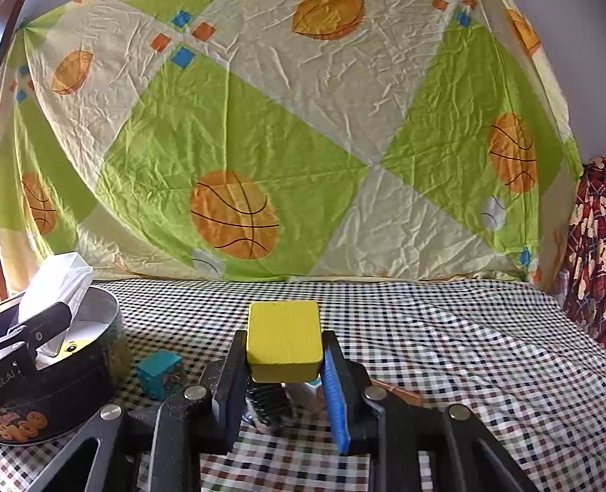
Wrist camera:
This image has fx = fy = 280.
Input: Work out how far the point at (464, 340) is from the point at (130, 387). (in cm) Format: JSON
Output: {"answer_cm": 39.3}
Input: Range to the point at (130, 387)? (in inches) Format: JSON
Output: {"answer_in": 8.8}
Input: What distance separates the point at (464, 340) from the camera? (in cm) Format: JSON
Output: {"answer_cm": 30.7}
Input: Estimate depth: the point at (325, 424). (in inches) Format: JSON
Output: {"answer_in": 7.7}
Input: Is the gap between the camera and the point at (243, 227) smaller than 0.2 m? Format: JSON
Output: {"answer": false}
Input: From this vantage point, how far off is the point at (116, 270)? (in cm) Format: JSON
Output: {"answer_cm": 51.8}
